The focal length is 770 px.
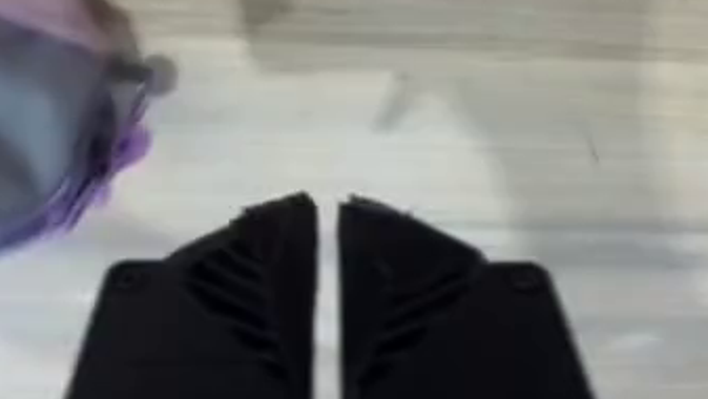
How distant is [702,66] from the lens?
279 millimetres

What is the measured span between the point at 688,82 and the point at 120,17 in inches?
7.97

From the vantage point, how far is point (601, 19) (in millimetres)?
262

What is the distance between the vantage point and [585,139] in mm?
301

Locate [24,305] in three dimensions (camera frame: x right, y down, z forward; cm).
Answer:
(-15.3, 4.9, 35.1)

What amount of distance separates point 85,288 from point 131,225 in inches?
1.93

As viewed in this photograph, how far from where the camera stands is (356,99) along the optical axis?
280mm

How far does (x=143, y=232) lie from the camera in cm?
32.3

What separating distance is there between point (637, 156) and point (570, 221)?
0.041m

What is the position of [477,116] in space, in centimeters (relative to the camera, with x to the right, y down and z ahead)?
(4.6, -3.1, 28.9)

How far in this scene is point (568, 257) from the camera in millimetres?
349

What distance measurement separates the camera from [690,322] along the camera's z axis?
1.274 ft

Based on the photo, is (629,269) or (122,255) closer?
(122,255)

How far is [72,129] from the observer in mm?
218

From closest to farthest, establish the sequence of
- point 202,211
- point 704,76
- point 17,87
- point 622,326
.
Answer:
point 17,87, point 704,76, point 202,211, point 622,326

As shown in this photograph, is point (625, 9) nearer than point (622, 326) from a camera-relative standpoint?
Yes

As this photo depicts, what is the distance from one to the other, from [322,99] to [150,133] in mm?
66

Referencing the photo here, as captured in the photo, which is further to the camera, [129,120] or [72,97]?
[129,120]

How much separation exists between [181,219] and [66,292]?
0.075m

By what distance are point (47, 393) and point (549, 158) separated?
0.283 meters

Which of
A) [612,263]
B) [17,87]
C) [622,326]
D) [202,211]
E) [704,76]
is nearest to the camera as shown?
[17,87]

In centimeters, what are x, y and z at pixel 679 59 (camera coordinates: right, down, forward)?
(11.5, -5.0, 27.7)

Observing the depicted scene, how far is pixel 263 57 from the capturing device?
265 millimetres
